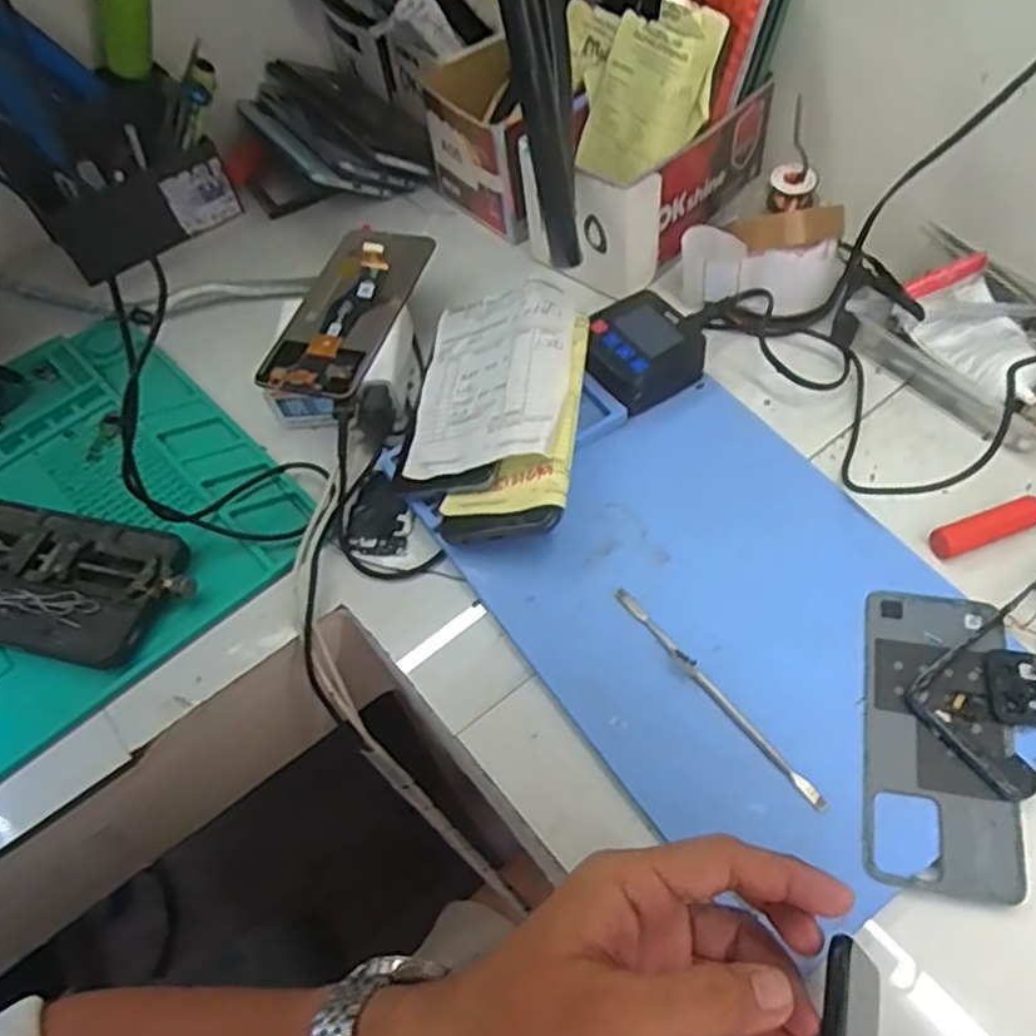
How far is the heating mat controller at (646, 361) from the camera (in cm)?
52.8
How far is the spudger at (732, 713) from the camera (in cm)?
41.2
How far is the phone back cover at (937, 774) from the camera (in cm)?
40.1
